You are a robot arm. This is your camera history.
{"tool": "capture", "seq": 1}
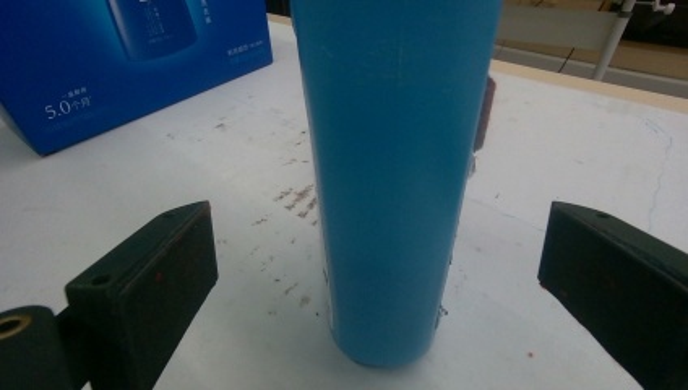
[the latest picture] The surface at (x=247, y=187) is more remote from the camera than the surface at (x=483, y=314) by 9 cm.
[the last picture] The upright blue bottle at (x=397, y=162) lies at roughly 10 cm from the camera.
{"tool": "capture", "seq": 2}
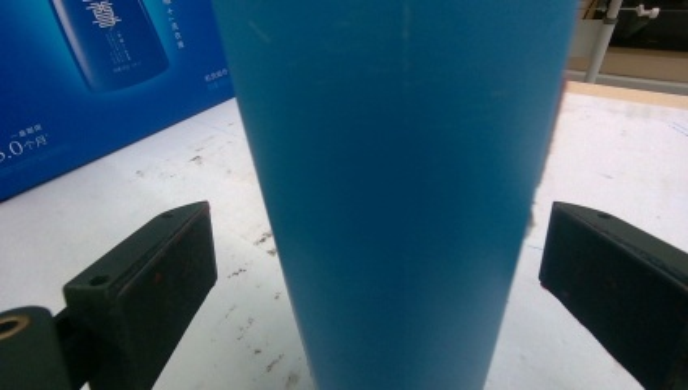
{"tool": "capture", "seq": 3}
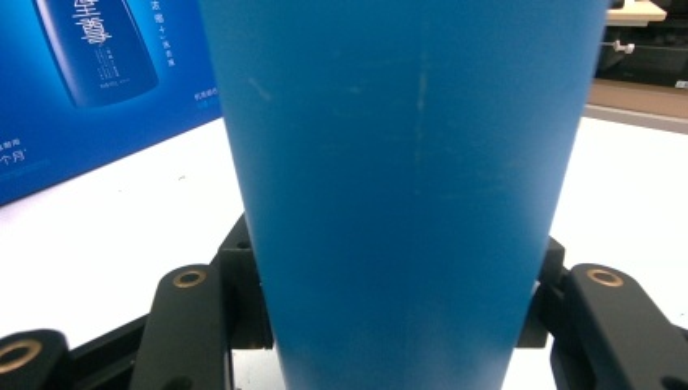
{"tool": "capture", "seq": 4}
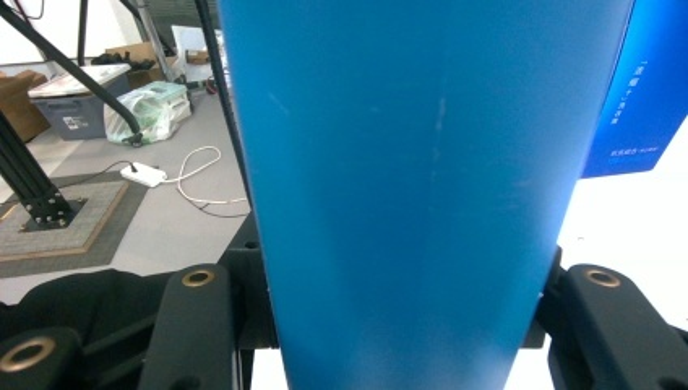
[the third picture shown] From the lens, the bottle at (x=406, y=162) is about 4 cm away.
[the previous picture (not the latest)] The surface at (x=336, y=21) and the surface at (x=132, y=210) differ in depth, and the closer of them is the surface at (x=336, y=21).
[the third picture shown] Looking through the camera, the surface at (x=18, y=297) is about 20 cm away.
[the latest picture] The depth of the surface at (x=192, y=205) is 139 cm.
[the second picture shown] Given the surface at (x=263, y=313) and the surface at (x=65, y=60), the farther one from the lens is the surface at (x=65, y=60).
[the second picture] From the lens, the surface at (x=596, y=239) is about 8 cm away.
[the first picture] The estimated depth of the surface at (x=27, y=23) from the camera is 28 cm.
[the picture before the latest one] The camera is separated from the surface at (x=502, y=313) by 6 cm.
